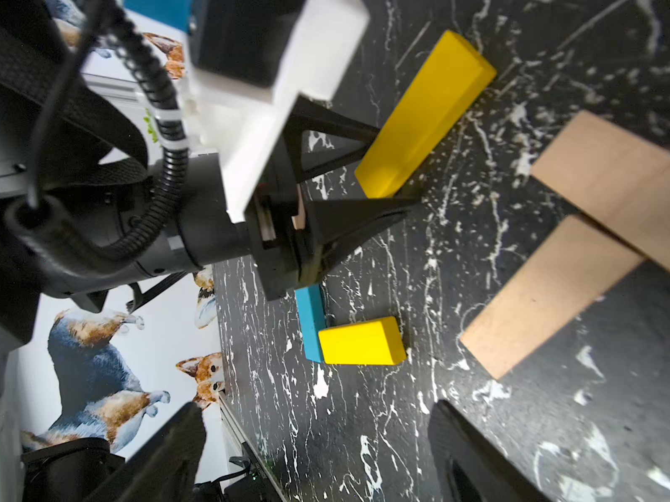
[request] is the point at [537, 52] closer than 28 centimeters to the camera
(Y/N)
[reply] Y
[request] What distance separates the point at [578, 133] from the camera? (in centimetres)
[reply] around 11.1 centimeters
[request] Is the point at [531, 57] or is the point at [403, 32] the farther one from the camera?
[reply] the point at [403, 32]
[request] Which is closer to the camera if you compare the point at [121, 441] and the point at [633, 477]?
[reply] the point at [633, 477]
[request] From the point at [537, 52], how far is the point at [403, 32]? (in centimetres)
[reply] around 8.5 centimeters
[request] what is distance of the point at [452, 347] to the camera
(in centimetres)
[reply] around 17.7 centimeters
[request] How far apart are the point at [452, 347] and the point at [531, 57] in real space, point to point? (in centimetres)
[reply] around 14.4 centimeters
